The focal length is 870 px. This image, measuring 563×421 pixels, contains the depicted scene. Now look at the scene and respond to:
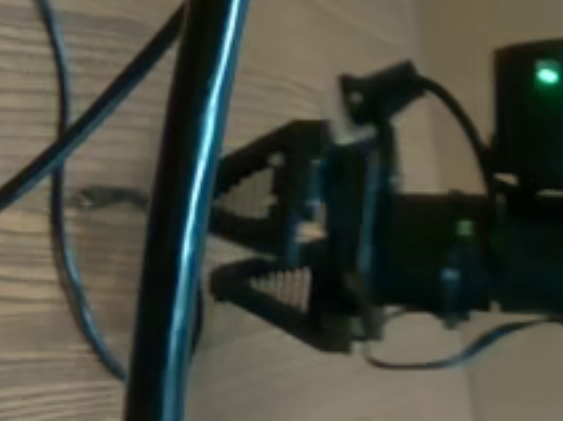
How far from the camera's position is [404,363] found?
85.3 centimetres

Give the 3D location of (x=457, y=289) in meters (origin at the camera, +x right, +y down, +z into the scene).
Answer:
(0.078, 0.036, 0.408)

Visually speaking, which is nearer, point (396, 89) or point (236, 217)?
point (236, 217)

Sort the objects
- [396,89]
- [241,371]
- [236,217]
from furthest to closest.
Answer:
[241,371] → [396,89] → [236,217]

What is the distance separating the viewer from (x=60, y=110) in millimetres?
445

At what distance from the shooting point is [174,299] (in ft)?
0.261

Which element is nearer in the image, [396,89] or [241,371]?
[396,89]

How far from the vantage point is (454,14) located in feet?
3.488

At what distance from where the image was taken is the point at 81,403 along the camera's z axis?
422mm

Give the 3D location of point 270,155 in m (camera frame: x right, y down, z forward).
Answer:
(-0.006, -0.025, 0.405)

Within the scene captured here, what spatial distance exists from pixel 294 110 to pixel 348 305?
1.013 feet

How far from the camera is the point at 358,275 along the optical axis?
0.406 meters

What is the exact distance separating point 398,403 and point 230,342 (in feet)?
1.031

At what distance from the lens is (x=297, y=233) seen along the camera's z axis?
0.384m

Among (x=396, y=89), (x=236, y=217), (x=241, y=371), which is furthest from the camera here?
(x=241, y=371)

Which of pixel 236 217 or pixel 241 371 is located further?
pixel 241 371

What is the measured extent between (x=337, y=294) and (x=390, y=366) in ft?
1.333

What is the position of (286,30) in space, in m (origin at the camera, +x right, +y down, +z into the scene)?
(0.001, -0.147, 0.727)

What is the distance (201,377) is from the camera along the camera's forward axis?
52.7cm

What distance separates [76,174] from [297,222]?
0.134 metres

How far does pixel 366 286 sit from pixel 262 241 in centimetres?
6.0

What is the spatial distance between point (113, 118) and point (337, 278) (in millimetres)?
160

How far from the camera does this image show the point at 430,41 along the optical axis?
107.2 cm
